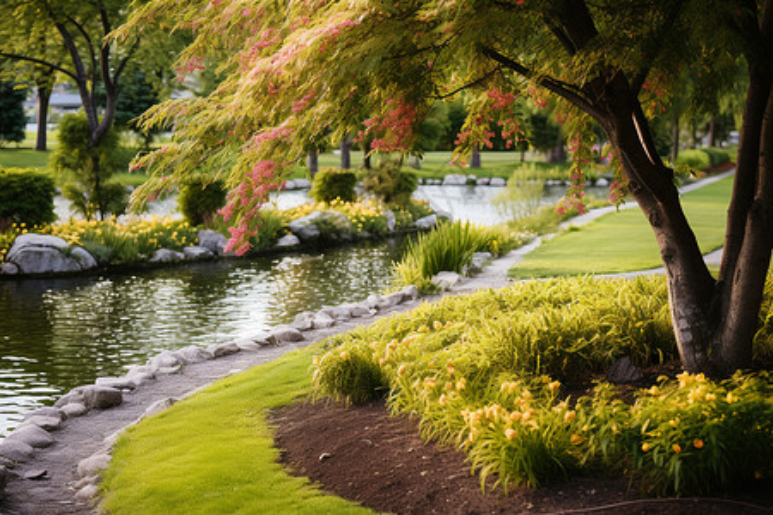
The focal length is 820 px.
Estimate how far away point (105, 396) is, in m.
7.414
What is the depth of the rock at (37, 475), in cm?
580.5
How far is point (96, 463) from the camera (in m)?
5.766
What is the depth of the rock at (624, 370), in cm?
573.8
